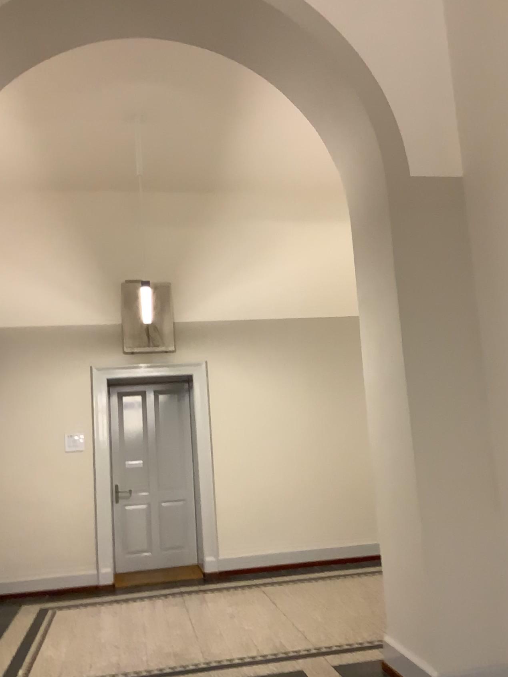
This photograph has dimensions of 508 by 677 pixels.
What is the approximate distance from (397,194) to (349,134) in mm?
619

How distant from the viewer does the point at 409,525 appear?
3.81m

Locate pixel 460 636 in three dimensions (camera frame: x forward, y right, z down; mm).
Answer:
(3481, 1127, 1628)

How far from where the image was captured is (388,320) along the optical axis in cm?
384

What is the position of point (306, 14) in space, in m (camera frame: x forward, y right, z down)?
(3.92, 0.32, -1.95)

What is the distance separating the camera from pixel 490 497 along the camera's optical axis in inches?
145

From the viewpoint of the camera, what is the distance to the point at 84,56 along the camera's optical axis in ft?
15.8

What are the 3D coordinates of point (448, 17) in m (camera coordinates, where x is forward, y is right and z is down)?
(4.07, 1.21, -2.00)

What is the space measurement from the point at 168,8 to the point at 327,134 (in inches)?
50.7

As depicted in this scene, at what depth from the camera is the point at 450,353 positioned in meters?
3.74

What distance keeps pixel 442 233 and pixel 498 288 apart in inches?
19.4

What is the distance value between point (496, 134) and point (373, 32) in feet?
3.53

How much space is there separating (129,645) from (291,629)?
1242 millimetres

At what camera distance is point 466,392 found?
372cm

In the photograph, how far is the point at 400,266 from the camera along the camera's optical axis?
3.79 meters

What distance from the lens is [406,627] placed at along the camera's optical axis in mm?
3825

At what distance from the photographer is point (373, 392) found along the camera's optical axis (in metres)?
3.97

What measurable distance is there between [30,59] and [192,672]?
13.5 ft
